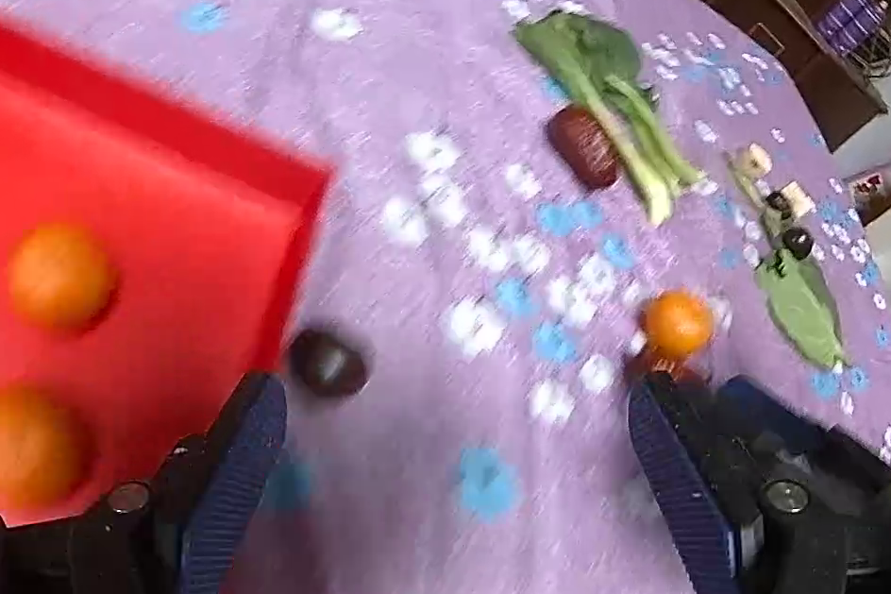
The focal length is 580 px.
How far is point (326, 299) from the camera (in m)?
0.21
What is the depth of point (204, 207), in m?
0.20
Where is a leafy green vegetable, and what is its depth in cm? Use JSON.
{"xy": [594, 62], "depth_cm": 38.2}
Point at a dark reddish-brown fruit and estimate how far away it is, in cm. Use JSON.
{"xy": [573, 130], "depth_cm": 32.3}
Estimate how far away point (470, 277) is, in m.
0.26
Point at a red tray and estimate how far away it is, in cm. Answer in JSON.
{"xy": [201, 212], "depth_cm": 20.4}
